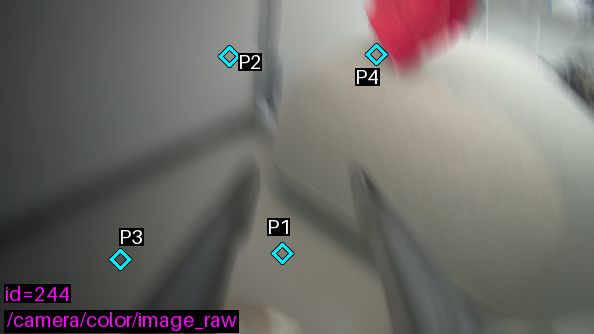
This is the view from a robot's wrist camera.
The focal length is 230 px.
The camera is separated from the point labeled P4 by 369 mm.
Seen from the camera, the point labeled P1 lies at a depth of 467 mm.
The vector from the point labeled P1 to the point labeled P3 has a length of 297 mm.
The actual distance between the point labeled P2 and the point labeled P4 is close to 350 mm.
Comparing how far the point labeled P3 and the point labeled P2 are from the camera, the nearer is the point labeled P3.
